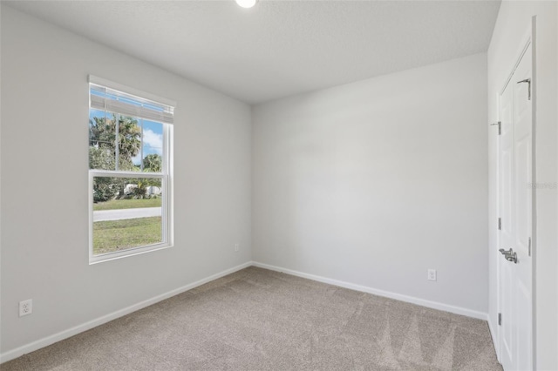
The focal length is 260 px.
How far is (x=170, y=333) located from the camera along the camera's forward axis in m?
2.35

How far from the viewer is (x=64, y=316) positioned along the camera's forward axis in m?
2.26

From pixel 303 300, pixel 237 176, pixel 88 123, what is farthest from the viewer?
pixel 237 176

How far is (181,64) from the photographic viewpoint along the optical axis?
2.92 meters

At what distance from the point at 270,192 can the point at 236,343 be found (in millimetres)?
2333

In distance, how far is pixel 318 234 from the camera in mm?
3695

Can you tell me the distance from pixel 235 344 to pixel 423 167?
8.48 ft

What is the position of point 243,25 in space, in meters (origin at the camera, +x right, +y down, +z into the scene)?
(-0.30, -1.35, 2.23)

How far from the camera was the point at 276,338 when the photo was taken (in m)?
2.29

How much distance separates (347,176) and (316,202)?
0.57m

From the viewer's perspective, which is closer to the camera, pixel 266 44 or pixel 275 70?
pixel 266 44

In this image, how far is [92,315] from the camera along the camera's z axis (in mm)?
2447

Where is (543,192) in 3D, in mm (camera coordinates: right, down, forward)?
(1068, 26, 1066)

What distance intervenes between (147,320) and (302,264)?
2.07 metres

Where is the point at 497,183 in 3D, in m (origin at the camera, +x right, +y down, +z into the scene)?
(1.75, -0.02, 2.12)

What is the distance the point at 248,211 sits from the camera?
436 centimetres

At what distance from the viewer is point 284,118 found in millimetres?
4020

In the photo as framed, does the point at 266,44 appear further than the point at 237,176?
No

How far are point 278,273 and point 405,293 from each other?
5.77ft

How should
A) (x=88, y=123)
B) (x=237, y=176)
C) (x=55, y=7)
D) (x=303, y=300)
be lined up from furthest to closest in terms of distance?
(x=237, y=176), (x=303, y=300), (x=88, y=123), (x=55, y=7)

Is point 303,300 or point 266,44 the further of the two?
point 303,300

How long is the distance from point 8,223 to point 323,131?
329 cm

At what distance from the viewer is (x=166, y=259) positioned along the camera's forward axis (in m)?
3.11
